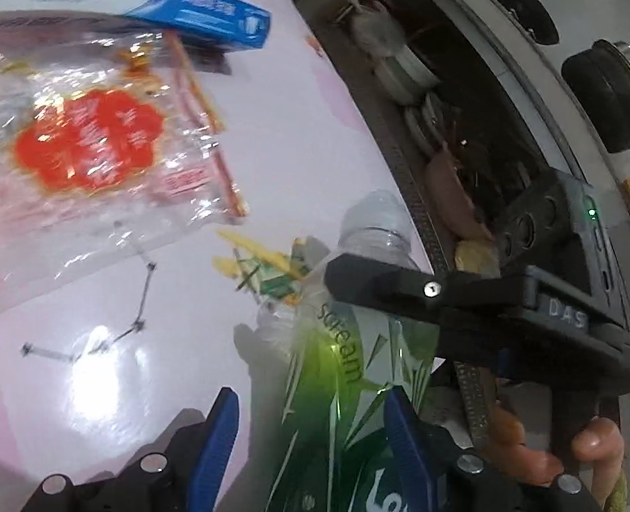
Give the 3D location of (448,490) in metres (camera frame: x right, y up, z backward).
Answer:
(0.034, -0.056, -0.068)

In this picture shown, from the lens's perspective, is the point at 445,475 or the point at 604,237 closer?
the point at 445,475

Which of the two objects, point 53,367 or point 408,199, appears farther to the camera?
point 408,199

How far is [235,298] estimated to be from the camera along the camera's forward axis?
0.161 m

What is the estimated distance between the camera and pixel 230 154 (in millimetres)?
198

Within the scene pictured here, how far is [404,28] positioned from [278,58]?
0.983 meters

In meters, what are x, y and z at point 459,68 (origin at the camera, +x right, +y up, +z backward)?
(0.517, 0.705, -1.075)

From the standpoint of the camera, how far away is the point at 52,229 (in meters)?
0.110

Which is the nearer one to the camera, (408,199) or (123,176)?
(123,176)

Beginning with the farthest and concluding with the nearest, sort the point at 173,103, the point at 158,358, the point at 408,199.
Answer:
the point at 408,199 > the point at 173,103 > the point at 158,358

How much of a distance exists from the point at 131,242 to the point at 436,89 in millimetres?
977

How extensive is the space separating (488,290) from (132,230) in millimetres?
139

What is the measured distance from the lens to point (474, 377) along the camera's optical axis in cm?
63.5

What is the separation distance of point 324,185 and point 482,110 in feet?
3.383

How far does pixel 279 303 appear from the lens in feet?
0.589

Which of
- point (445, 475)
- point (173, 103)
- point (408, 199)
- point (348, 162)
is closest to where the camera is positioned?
point (445, 475)

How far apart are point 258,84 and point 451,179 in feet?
1.889

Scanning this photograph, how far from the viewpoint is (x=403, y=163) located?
0.775 meters

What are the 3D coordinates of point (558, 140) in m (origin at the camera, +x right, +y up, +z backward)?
(0.426, 0.225, -0.492)

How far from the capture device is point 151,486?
0.059 metres

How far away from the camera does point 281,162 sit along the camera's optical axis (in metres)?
0.227

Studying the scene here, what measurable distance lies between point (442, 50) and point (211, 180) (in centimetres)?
131.4

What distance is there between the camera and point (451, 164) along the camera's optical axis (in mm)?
710
